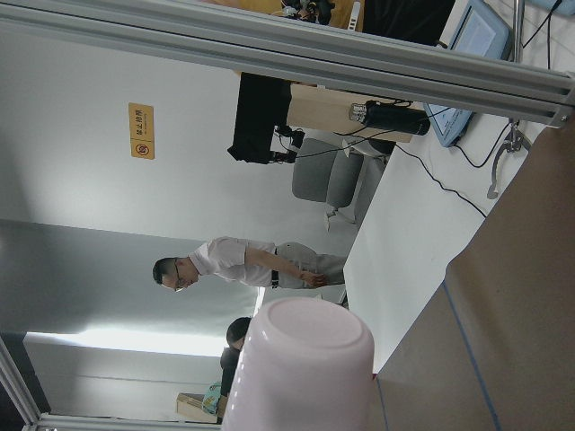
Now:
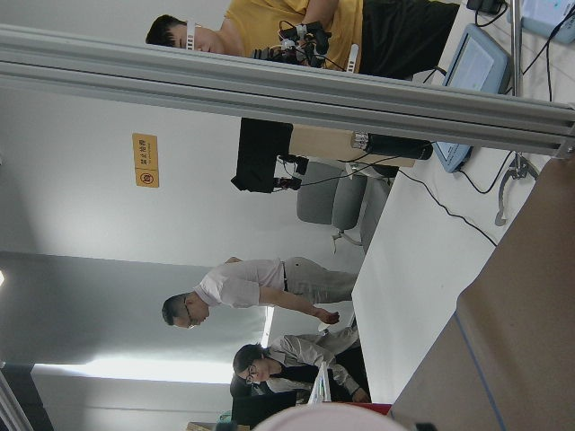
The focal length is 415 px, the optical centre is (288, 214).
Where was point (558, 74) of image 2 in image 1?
[558, 48]
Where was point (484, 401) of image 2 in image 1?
[467, 365]
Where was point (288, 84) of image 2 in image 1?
[288, 39]
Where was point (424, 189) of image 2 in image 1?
[419, 163]
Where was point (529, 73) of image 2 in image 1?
[529, 46]
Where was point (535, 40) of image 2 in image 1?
[537, 14]
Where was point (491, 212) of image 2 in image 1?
[484, 185]
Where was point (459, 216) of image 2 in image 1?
[452, 190]
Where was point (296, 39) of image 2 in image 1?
[298, 7]
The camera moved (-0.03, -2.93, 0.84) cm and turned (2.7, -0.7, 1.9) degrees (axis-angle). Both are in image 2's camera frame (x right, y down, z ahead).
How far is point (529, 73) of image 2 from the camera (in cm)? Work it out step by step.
Same point in image 1: (529, 46)
Lens distortion: small
With the camera's turn undone = (529, 46) rotated by (-2.7, 0.7, -1.9) degrees = (526, 59)
Parallax in y = 59 - 73 = -14 px
Pixels from centre = 59 - 214 = -155 px
Depth = (focal length * move down - pixels from centre * move ahead) / parallax = (415 * (-2.93) - (-155) * 0.84) / (-14) = (-1215.95 - (-130.2)) / (-14) = -1085.75 / (-14) = 77.6 cm
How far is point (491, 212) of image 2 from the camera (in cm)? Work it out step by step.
Same point in image 1: (484, 185)
Lens distortion: small
With the camera's turn undone = (484, 185) rotated by (-2.7, 0.7, -1.9) degrees = (489, 198)
Parallax in y = 198 - 212 = -14 px
Pixels from centre = 198 - 214 = -16 px
Depth = (focal length * move down - pixels from centre * move ahead) / parallax = (415 * (-2.93) - (-16) * 0.84) / (-14) = (-1215.95 - (-13.44)) / (-14) = -1202.51 / (-14) = 85.9 cm
